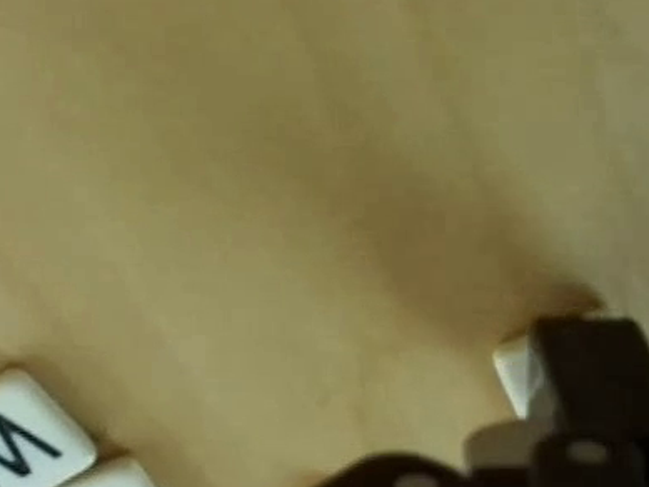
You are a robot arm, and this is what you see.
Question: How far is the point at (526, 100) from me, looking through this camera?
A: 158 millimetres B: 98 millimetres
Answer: A: 158 millimetres

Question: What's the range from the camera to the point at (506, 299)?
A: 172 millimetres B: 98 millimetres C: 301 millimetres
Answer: A: 172 millimetres

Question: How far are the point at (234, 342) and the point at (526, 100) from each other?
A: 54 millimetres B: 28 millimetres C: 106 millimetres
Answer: A: 54 millimetres

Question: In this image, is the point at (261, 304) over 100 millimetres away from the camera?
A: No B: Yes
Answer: B: Yes

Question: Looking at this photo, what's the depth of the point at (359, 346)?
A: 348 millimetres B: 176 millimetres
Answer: B: 176 millimetres

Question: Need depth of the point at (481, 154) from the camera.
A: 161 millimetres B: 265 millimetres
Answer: A: 161 millimetres

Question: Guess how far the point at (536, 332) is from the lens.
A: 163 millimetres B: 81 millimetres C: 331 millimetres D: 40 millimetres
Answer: A: 163 millimetres

